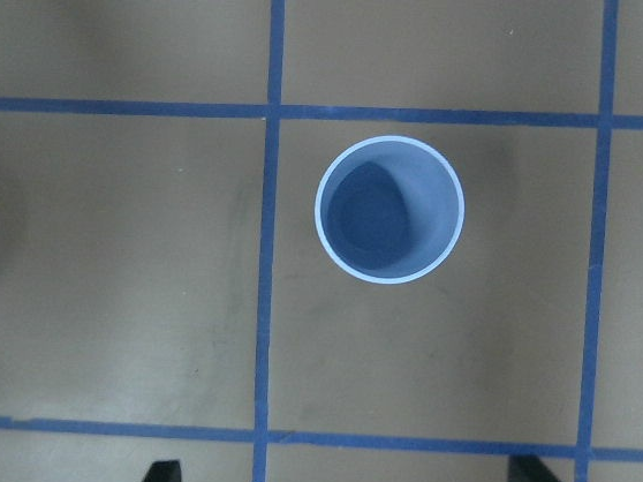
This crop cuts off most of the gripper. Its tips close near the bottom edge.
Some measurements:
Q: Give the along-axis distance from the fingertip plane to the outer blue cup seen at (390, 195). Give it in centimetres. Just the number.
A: 23.2
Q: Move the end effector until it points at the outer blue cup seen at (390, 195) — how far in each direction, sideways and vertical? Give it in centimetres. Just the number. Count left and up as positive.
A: -5.0, 9.6
